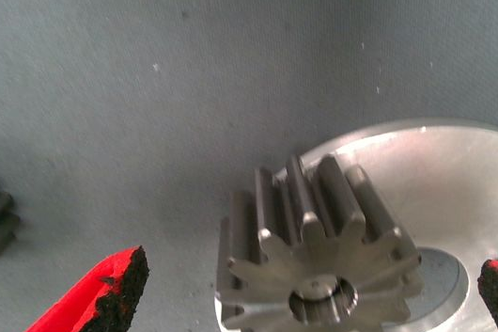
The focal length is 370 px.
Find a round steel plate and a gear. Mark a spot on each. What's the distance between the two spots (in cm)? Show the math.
Round steel plate: at (467, 186), depth ≈ 11.3 cm
Gear: at (317, 266), depth ≈ 8.2 cm
Offset in the image plane ≈ 5.3 cm
Depth offset = 11.3 - 8.2 = 3.1 cm
Distance = √(offset in the image plane² + depth offset²) = √(5.3² + 3.1²) = 6.1 cm
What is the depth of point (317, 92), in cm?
10.3
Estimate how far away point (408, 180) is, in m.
0.111
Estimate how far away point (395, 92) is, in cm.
10.5
